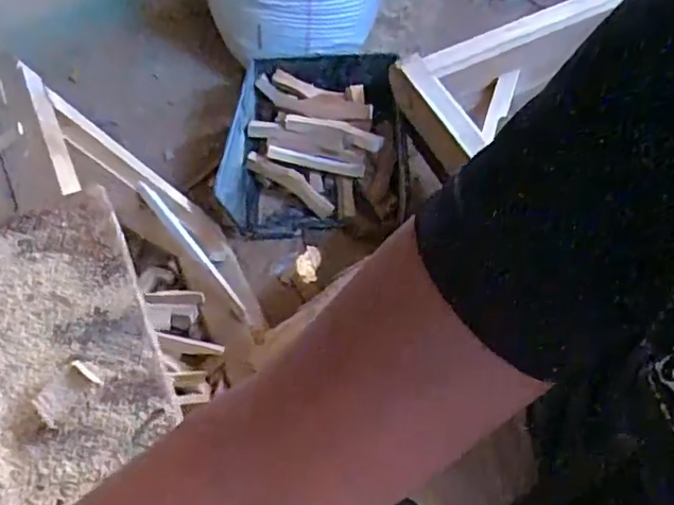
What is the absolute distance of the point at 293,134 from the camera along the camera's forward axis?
1.411 metres

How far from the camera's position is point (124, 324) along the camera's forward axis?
44.8 cm

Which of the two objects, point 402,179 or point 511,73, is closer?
point 511,73

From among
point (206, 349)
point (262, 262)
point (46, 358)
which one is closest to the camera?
point (46, 358)

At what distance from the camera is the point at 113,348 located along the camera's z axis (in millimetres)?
438

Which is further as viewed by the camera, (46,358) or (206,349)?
(206,349)

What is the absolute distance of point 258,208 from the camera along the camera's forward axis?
1.430 meters

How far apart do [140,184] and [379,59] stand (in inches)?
24.15

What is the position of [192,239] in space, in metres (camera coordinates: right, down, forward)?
(-0.295, -0.027, 1.261)

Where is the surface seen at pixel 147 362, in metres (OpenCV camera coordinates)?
(-0.132, 0.076, 0.430)

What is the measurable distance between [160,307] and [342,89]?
647 millimetres

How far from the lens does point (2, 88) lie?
0.937 metres

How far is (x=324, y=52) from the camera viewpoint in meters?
1.489

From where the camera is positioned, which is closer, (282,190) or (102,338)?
(102,338)

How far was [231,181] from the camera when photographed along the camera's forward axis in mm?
1405

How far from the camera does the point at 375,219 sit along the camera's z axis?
1.422m

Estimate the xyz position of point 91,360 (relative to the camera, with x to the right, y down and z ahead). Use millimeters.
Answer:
(-172, 76, 434)

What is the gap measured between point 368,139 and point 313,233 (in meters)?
0.245

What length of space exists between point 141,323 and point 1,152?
23.37 inches

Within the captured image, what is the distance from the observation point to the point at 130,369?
0.428 metres

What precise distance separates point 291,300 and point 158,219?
33.9cm

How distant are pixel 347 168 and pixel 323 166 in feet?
0.191

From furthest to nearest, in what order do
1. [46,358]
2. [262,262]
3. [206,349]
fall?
1. [262,262]
2. [206,349]
3. [46,358]
